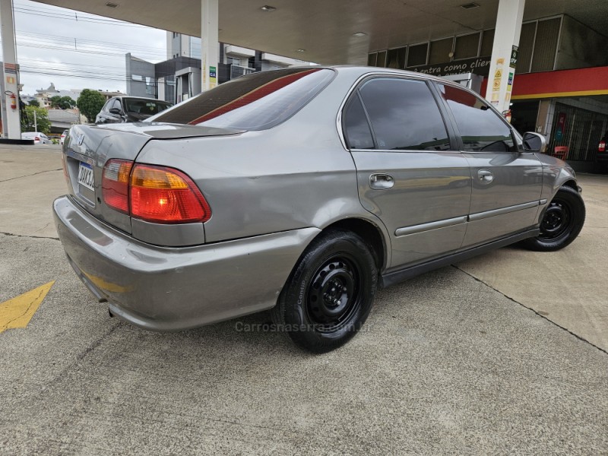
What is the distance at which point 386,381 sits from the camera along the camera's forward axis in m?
2.06

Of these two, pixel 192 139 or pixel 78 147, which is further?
pixel 78 147

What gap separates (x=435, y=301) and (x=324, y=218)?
4.74ft

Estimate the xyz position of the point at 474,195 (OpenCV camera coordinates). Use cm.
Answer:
(123, -23, 292)

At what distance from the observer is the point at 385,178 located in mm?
2307

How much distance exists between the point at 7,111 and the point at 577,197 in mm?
20874

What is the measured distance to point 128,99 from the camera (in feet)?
32.0

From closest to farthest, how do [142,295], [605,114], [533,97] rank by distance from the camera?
[142,295] < [533,97] < [605,114]

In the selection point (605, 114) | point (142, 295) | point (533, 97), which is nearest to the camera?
point (142, 295)

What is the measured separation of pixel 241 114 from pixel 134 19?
57.9ft

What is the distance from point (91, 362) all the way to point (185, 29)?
719 inches

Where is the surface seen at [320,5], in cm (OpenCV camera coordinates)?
(52, -702, 1284)

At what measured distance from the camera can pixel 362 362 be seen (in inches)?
87.1

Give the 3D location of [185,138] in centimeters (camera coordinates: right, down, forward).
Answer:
(-50, -38, 174)

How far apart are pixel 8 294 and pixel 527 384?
11.1 ft

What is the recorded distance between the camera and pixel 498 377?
2.12 m

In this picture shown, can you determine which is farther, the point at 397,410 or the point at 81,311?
the point at 81,311

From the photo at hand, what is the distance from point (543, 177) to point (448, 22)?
12925 millimetres

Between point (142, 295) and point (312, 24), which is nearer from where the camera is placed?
point (142, 295)

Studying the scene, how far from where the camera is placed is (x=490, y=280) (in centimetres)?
346

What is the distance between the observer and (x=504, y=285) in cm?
337

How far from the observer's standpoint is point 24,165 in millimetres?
9125

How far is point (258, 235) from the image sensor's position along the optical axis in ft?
5.89
